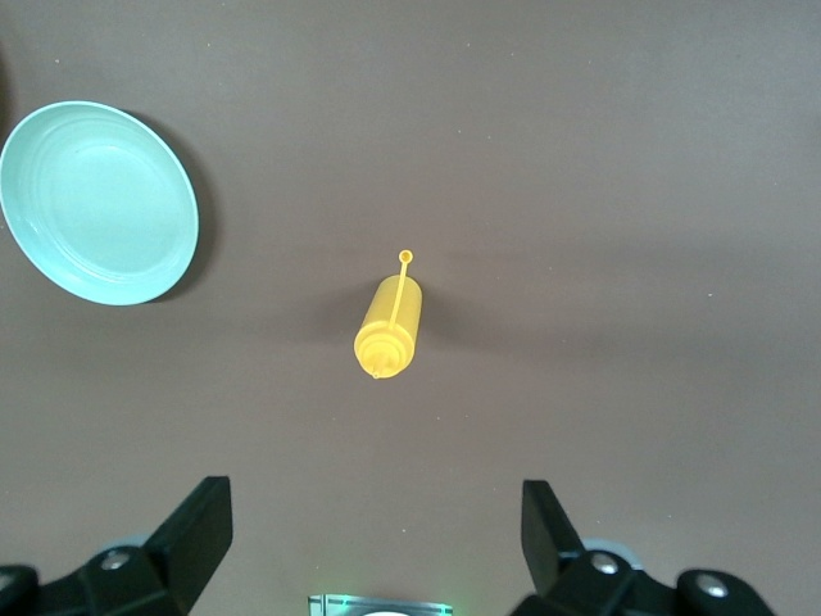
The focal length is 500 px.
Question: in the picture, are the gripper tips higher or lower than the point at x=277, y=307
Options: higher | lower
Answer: lower

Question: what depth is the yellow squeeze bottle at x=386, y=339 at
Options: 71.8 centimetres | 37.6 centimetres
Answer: 37.6 centimetres

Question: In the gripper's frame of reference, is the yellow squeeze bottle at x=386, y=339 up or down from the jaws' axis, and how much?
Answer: Up 1.3 centimetres

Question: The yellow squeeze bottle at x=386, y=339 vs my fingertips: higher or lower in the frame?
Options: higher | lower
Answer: higher

